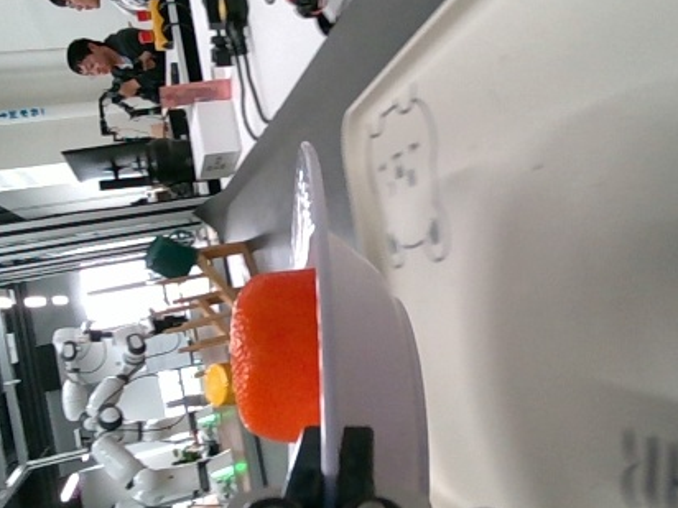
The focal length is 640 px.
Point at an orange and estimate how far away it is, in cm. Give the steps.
Position in the image: (275, 308)
Edges: (274, 272), (274, 439)
Apparent size = 439 - 272 = 167 px
Real size ~ 5.8 cm
Depth = focal length * real size / apparent size = 640 * 5.8 / 167 = 22.2 cm
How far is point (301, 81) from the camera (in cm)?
59.5
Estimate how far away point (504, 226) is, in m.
0.282
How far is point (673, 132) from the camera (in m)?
0.185
